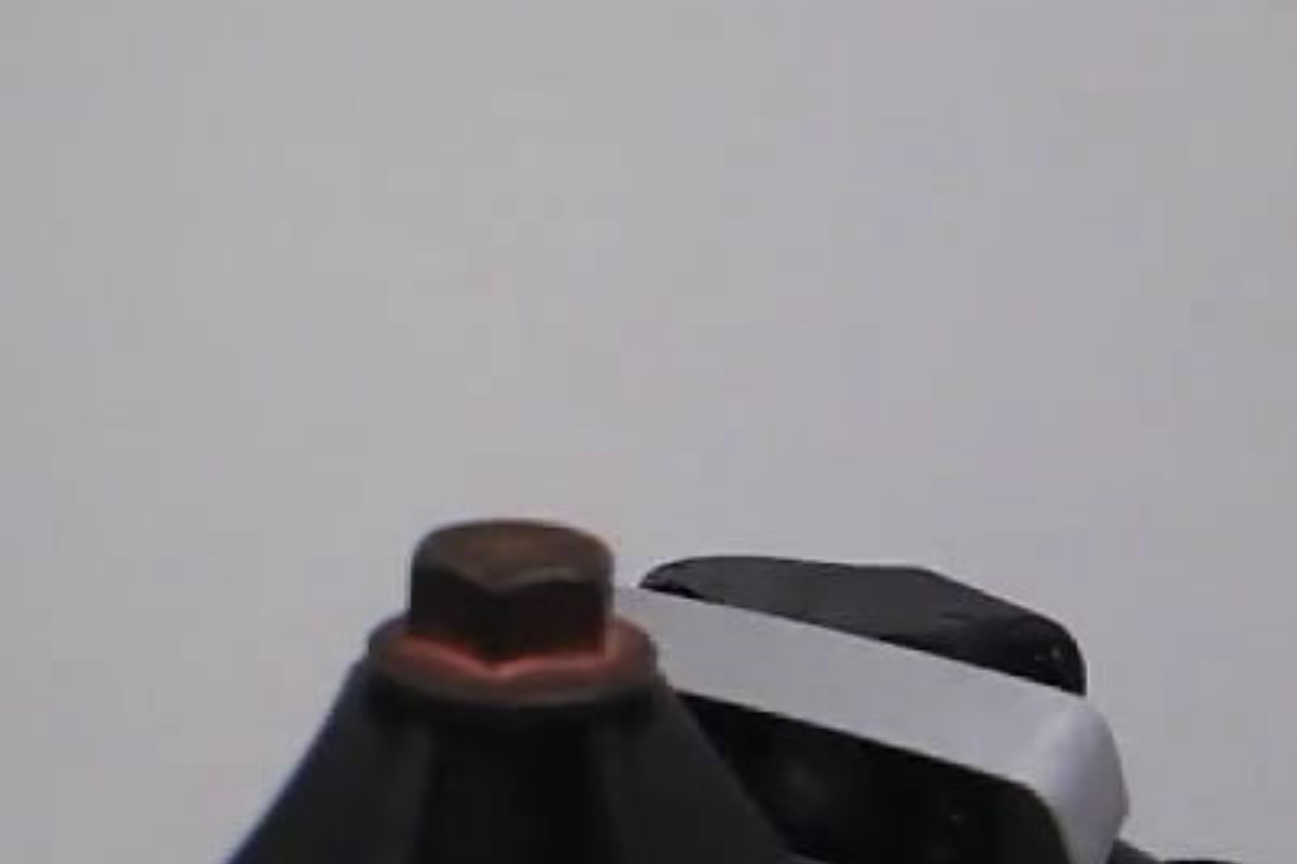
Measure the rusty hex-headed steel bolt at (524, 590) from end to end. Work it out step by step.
Real size ≈ 1.4 cm
Edges: (409, 590), (612, 590)
Apparent size = 612 − 409 = 203 px
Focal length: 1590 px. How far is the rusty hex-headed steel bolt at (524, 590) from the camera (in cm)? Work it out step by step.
Distance from the camera = focal length × real size / apparent size = 1590 × 1.4 / 203 = 11.0 cm
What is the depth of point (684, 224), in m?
0.63
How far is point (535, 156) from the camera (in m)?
0.64
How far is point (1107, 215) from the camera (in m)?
0.59
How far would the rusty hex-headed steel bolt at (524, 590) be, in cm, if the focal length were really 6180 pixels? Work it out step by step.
Distance from the camera = focal length × real size / apparent size = 6180 × 1.4 / 203 = 42.6 cm
